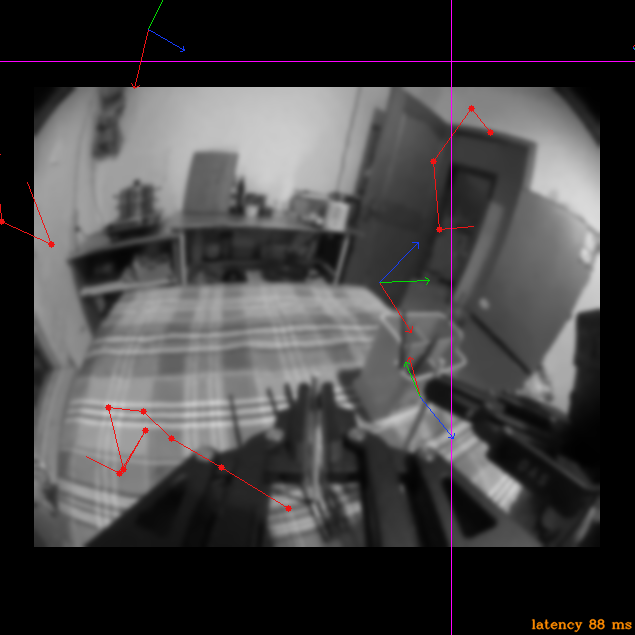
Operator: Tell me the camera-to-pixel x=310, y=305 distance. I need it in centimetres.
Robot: 56.3 centimeters
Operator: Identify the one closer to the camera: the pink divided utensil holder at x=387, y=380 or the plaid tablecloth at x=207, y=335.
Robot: the pink divided utensil holder
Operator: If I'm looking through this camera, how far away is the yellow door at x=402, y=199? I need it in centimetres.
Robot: 147.5 centimeters
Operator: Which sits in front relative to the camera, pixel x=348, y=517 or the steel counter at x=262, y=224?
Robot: pixel x=348, y=517
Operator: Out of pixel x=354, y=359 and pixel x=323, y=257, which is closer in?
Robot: pixel x=354, y=359
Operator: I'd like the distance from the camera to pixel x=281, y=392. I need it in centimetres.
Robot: 32.4 centimeters
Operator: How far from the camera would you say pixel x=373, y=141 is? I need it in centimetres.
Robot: 133.1 centimeters
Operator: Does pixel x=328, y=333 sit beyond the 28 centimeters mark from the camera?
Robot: yep
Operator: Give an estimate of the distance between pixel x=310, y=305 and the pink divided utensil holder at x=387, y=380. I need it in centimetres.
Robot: 32.1 centimeters
